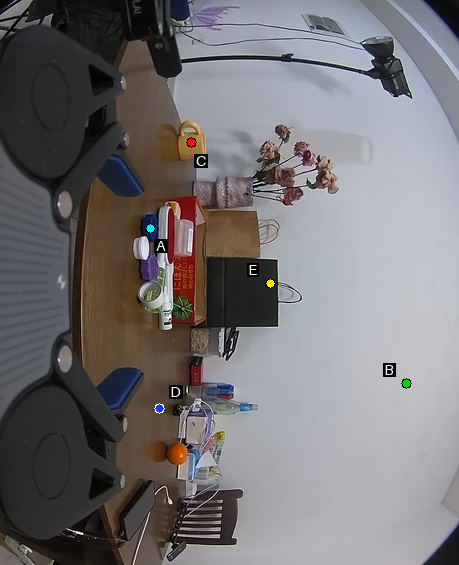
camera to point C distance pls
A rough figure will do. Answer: 29 inches.
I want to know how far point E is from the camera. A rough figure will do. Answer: 37 inches.
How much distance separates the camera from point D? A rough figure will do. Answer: 22 inches.
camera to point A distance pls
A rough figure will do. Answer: 18 inches.
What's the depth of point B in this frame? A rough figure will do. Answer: 36 inches.
